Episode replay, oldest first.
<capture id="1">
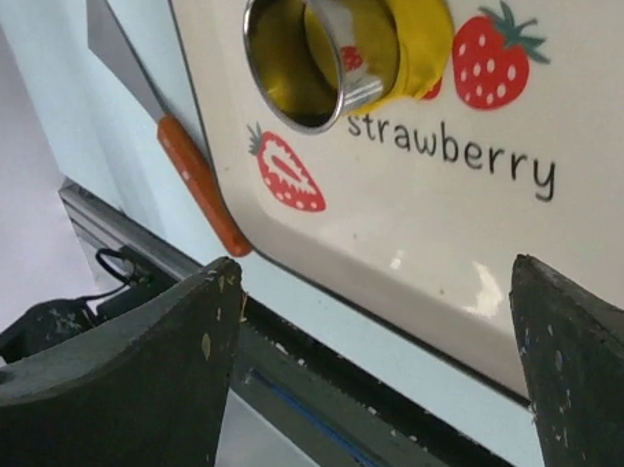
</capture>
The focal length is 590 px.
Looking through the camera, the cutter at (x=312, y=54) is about 26 cm away.
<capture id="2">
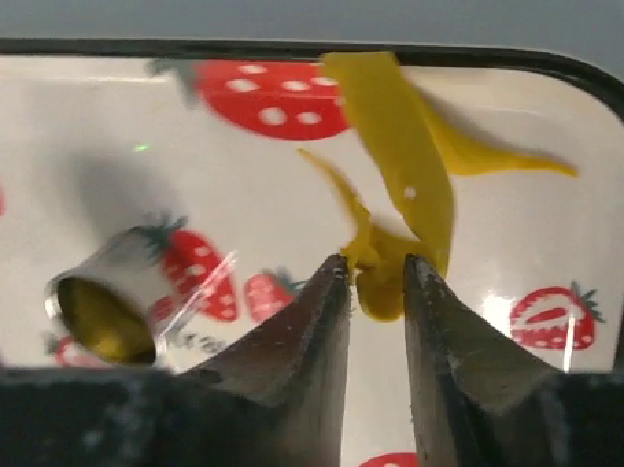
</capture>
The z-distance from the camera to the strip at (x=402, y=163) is 15 cm.
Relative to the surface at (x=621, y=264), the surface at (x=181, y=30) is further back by 3 cm.
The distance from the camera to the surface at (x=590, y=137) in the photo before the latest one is 18 cm.
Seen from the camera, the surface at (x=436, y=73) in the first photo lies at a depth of 21 cm.
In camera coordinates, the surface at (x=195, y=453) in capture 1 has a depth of 12 cm.
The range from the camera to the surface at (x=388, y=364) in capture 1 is 35 cm.
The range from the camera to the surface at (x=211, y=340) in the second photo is 31 cm.
